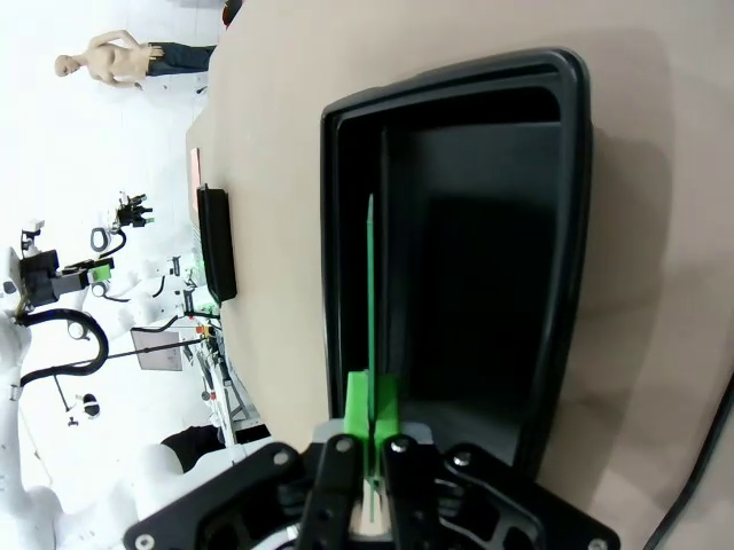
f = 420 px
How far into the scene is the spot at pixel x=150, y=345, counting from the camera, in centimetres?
245.1 centimetres

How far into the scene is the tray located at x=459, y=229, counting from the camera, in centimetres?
16.3 centimetres

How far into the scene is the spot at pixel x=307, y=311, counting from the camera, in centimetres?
33.7 centimetres

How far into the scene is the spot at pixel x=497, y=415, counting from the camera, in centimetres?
15.6 centimetres

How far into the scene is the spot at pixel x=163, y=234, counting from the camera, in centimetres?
300.4 centimetres

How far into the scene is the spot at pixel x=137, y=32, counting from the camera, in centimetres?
244.2 centimetres

